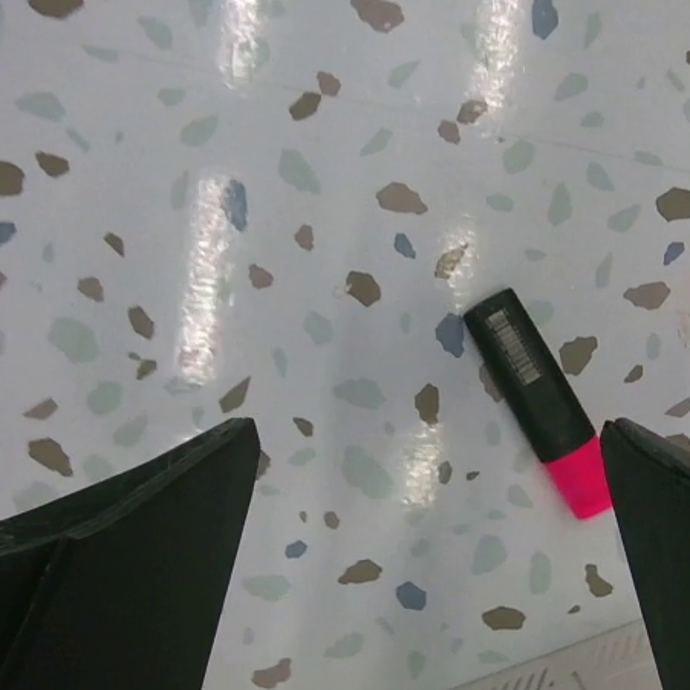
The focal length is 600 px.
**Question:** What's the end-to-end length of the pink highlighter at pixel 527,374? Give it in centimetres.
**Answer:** 10.5 cm

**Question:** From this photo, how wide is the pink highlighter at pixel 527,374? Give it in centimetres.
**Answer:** 2.6 cm

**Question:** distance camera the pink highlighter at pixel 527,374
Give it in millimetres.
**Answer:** 249 mm

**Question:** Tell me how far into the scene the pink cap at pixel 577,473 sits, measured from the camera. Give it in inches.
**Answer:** 10.1 in

